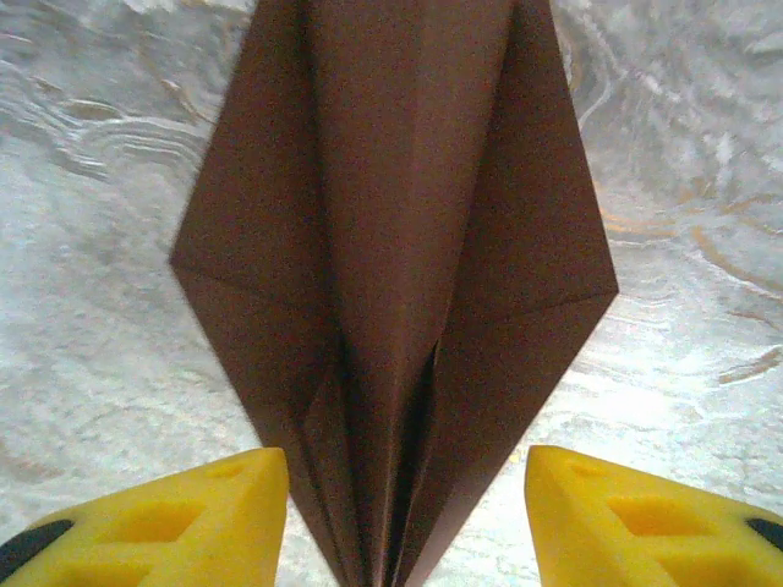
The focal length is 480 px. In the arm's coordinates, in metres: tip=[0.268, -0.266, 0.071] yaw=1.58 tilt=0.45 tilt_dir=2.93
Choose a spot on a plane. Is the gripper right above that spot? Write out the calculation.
Plane: at (392, 245)
Spot straight below the gripper: (395, 444)
Offset right in the picture ≈ -0.001 m
Offset up in the picture ≈ 0.045 m
Picture right, in the arm's axes = (cos(yaw), sin(yaw)) = (cos(1.58), sin(1.58)) = (-0.009, 1.000)
Picture up, in the arm's axes = (-sin(yaw), cos(yaw)) = (-1.000, -0.009)
Move = offset right × picture right + offset up × picture up = -0.001 × (-0.009, 1.000) + 0.045 × (-1.000, -0.009) = (-0.045, -0.001) m
Target = tip + move = (0.268, -0.266) + (-0.045, -0.001) = (0.223, -0.267) m
Distance to move = √((-0.045)² + (-0.001)²) = 0.045 m
Lined up (within 0.02 m)? 0.045 ≥ 0.02, so no
